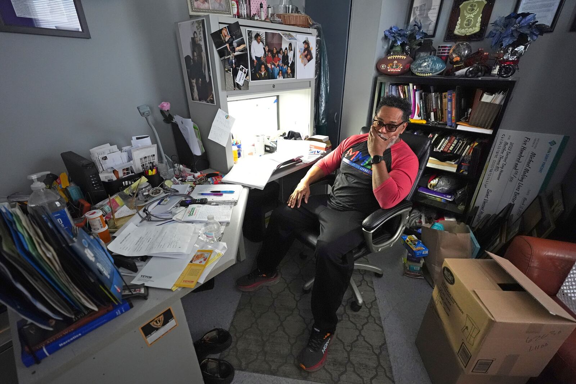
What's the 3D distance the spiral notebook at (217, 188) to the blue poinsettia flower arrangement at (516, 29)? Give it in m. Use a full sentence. The distance of the spiral notebook at (217, 188) from the blue poinsettia flower arrangement at (516, 29) is about 1.75 meters.
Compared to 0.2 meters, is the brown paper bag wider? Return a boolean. True
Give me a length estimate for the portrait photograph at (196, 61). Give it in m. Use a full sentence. Tip to tip, the portrait photograph at (196, 61) measures about 0.42 meters.
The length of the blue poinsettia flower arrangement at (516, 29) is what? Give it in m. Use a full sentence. The estimate for the length of the blue poinsettia flower arrangement at (516, 29) is 0.32 meters.
